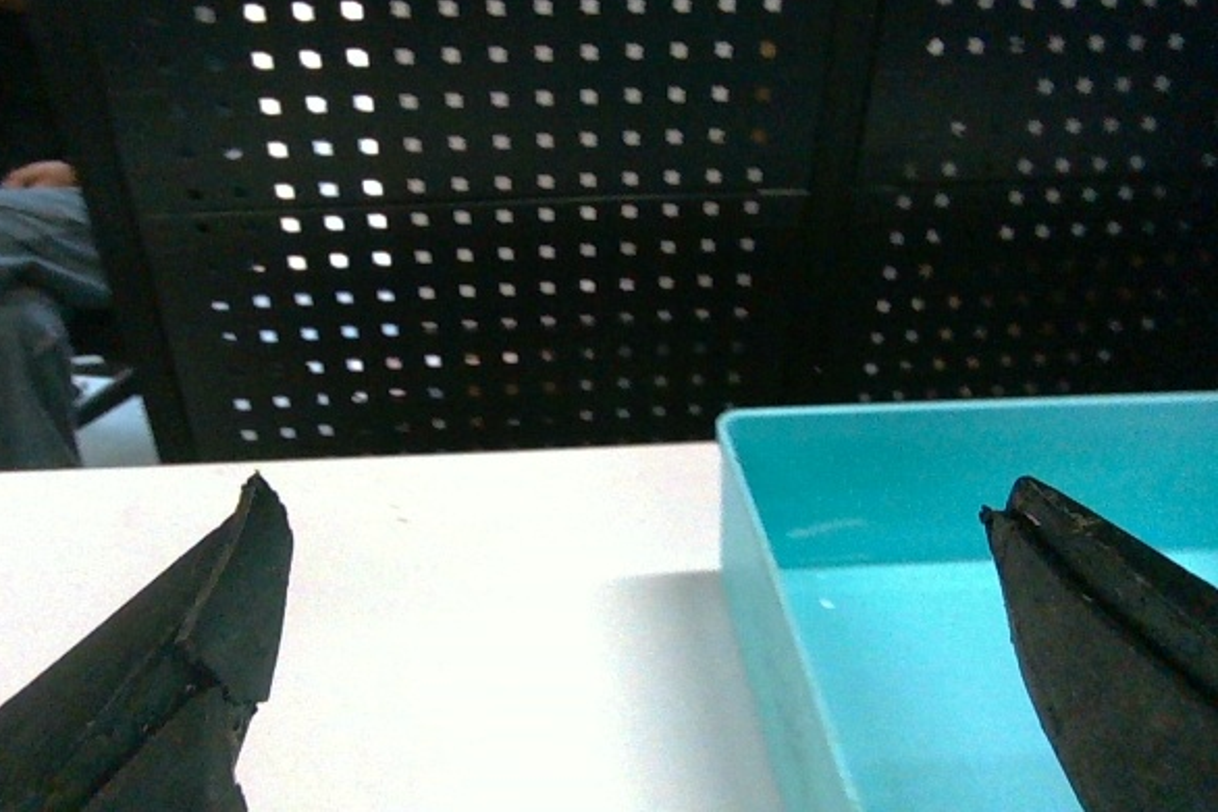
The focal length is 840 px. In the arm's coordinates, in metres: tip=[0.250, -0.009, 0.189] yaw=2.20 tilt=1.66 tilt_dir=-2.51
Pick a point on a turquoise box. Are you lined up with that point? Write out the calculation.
Turquoise box: at (836, 605)
Going straight down, the gripper lands: below the picture
Gap right in the picture: about 0.122 m
Gap up in the picture: about 0.241 m
Picture right, in the arm's axes = (cos(yaw), sin(yaw)) = (cos(2.20), sin(2.20)) = (-0.589, 0.808)
Picture up, in the arm's axes = (-sin(yaw), cos(yaw)) = (-0.808, -0.589)
Move = gap right * picture right + gap up * picture up = 0.122 * (-0.589, 0.808) + 0.241 * (-0.808, -0.589) = (-0.267, -0.043) m
Goal = tip + move = (0.250, -0.009) + (-0.267, -0.043) = (-0.017, -0.052) m
Length of the move = sqrt((-0.267)^2 + (-0.043)^2) = 0.270 m
Lined up (within 0.02 m)? 0.270 >= 0.02, so no
